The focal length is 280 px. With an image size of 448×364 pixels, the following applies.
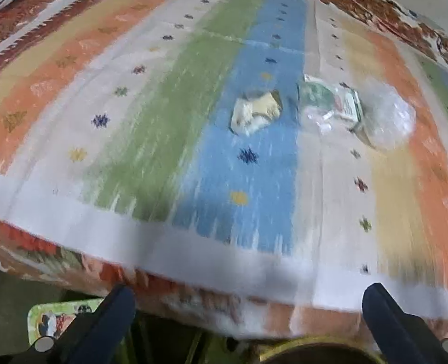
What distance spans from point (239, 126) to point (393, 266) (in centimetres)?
24.0

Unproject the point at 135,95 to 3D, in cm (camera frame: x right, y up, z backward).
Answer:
(-12.2, 11.9, -36.0)

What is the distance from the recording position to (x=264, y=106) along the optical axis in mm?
335

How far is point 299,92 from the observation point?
41.0 cm

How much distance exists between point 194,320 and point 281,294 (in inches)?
3.93

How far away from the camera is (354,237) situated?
0.913ft

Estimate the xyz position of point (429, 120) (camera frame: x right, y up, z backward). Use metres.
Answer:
(0.432, 0.144, -0.476)

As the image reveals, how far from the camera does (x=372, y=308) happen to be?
92mm

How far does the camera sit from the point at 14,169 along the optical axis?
0.27 m

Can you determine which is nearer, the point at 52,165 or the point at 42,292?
the point at 52,165

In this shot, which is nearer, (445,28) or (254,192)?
(254,192)

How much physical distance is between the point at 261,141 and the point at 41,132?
280 millimetres

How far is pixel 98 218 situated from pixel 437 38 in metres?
1.25

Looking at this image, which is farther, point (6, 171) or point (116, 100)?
point (116, 100)

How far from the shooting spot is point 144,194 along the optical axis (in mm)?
278

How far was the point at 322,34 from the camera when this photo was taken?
1.920 ft

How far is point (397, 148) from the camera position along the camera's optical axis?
1.288 feet
